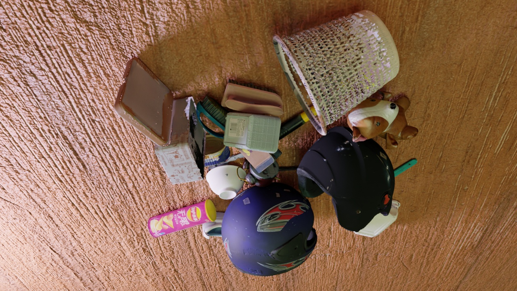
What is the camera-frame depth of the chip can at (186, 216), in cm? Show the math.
Edges: (148, 230), (215, 208)
Actual span across the line of sight ≈ 22.3 cm
Apparent span = √((215 - 148)² + (230 - 208)²) = 71 px
Focal length ≈ 370 px
Distance = focal length × actual span / apparent span = 370 × 22.3 / 71 = 116.2 cm
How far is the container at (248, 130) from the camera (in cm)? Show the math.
Edges: (225, 129), (279, 135)
Actual span across the line of sight ≈ 12.9 cm
Apparent span = √((279 - 225)² + (135 - 129)²) = 54 px
Distance = focal length × actual span / apparent span = 370 × 12.9 / 54 = 88.4 cm
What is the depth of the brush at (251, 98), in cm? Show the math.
Edges: (223, 93), (282, 105)
Actual span across the line of sight ≈ 14.2 cm
Apparent span = √((282 - 223)² + (105 - 93)²) = 60 px
Distance = focal length × actual span / apparent span = 370 × 14.2 / 60 = 87.6 cm
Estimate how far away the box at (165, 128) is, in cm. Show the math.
Edges: (124, 71), (203, 173)
Actual span across the line of sight ≈ 28.8 cm
Apparent span = √((203 - 124)² + (173 - 71)²) = 129 px
Distance = focal length × actual span / apparent span = 370 × 28.8 / 129 = 82.6 cm
